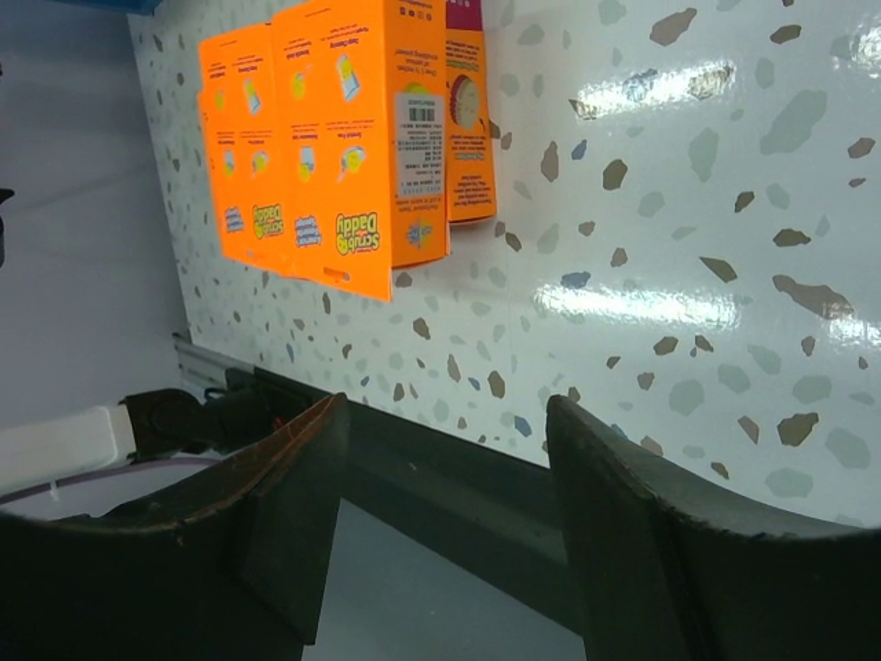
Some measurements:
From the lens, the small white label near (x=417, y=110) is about 264 millimetres away.
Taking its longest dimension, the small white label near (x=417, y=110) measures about 48 millimetres.
